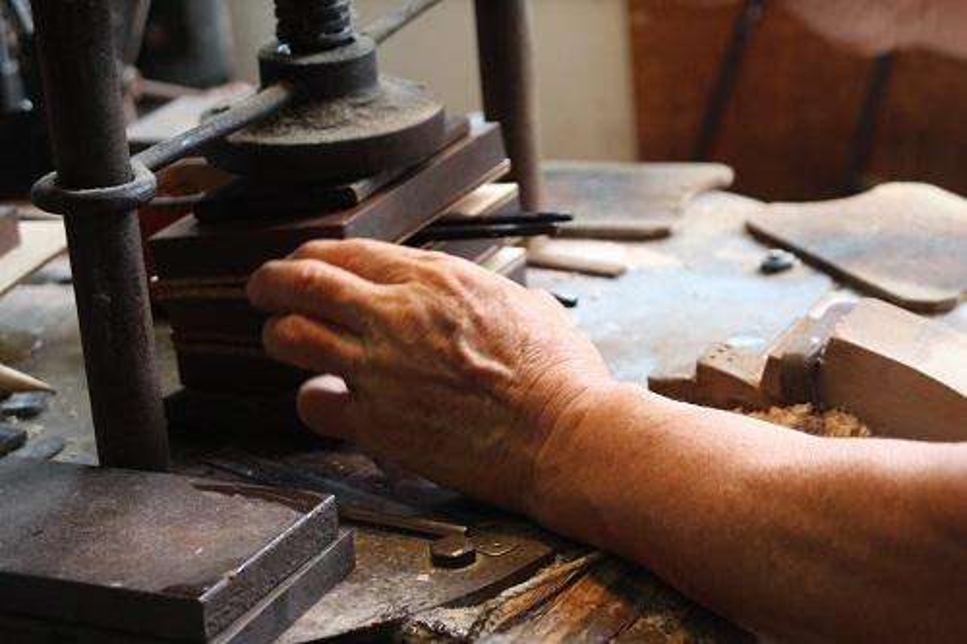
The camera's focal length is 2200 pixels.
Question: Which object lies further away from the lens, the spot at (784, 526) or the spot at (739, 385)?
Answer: the spot at (739, 385)

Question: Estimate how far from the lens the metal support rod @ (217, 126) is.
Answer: 44.5 inches

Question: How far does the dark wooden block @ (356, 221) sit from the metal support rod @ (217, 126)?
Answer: 3.6 inches

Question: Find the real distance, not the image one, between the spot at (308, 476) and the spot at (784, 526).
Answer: 10.9 inches

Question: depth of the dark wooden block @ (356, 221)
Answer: 45.9 inches

